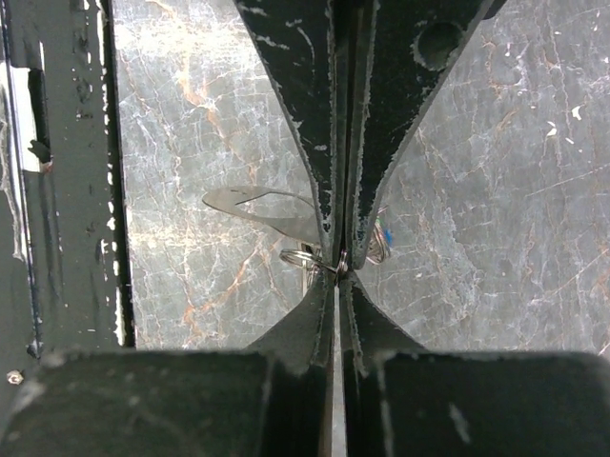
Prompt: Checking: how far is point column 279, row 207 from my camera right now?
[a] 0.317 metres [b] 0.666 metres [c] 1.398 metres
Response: a

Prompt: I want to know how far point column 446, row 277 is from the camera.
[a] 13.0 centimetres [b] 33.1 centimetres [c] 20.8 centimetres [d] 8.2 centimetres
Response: b

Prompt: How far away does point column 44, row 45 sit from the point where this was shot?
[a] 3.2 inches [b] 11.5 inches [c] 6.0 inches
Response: b

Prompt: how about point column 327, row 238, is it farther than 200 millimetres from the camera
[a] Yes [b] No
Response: b

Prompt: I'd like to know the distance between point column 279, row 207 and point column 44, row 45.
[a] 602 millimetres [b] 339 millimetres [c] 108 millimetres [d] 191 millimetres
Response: d

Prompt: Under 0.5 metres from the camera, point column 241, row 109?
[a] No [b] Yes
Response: b

